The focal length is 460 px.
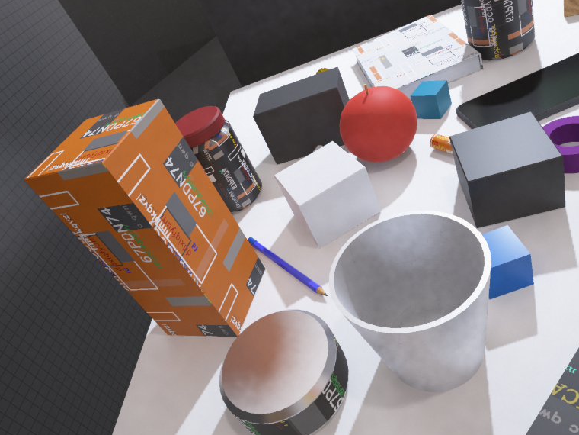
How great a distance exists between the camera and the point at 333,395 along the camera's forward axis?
29.2 cm

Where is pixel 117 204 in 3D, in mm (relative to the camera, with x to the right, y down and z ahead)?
(-112, -8, 302)

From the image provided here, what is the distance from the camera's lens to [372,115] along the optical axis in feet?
1.440

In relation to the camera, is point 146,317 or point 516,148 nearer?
point 516,148

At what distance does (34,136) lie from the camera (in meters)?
0.627

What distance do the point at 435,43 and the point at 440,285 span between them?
0.403 meters

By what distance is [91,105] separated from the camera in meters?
0.758

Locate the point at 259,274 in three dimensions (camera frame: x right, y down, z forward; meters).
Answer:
(-0.027, 0.052, 0.422)

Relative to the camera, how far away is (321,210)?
40.4 centimetres

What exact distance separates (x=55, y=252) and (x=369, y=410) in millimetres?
482

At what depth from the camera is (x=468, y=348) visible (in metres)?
0.254

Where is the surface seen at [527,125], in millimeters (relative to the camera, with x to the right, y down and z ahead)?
(185, -71, 362)

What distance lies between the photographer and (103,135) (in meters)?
0.314

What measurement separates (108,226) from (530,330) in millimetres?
286

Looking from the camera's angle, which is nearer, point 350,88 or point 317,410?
point 317,410

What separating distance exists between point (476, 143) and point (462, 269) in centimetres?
13.0

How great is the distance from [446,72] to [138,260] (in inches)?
16.14

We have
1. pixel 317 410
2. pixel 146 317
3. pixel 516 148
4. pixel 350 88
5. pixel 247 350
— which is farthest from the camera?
pixel 146 317

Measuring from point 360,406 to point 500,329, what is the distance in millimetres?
103

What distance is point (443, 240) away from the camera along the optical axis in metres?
0.287

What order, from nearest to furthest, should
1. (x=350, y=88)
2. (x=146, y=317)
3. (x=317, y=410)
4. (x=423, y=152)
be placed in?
(x=317, y=410)
(x=423, y=152)
(x=350, y=88)
(x=146, y=317)

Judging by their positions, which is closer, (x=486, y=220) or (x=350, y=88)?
(x=486, y=220)

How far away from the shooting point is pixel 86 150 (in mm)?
305
